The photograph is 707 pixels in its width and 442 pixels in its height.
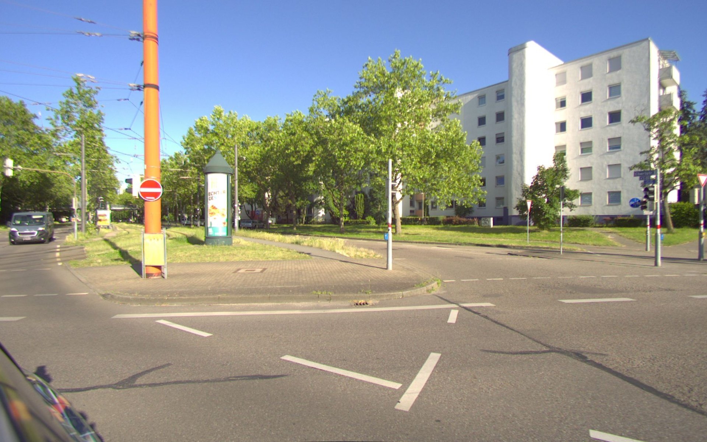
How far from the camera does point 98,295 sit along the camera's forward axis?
317 inches

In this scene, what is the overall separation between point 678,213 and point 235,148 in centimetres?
4160

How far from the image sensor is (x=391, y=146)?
2748 centimetres

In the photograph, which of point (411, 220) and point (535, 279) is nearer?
point (535, 279)

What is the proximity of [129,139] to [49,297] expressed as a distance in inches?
647

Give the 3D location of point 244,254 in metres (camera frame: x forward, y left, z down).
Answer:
(17.03, 4.81, 1.55)

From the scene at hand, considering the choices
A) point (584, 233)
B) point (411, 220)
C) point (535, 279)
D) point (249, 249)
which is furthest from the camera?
point (411, 220)

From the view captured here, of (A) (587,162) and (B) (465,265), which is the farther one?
(A) (587,162)

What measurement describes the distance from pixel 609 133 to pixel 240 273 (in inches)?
1694

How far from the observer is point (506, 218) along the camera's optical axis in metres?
45.1

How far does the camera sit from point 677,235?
25.9m

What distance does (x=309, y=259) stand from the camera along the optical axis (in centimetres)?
1422

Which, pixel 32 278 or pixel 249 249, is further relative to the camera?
pixel 249 249

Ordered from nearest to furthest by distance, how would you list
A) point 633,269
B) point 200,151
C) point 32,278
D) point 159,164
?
point 32,278
point 633,269
point 200,151
point 159,164

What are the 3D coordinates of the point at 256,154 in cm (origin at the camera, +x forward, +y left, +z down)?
(4048, 1011, -701)

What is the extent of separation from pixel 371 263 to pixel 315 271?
2.65m

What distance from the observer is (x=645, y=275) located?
10.4 m

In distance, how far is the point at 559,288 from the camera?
8.29m

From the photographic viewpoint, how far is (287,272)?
36.7 feet

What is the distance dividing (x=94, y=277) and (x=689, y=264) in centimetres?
2003

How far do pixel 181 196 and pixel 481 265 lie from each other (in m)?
72.4

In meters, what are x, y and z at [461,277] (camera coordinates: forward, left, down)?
(10.05, -3.12, 1.53)

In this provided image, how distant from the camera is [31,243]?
83.8 ft
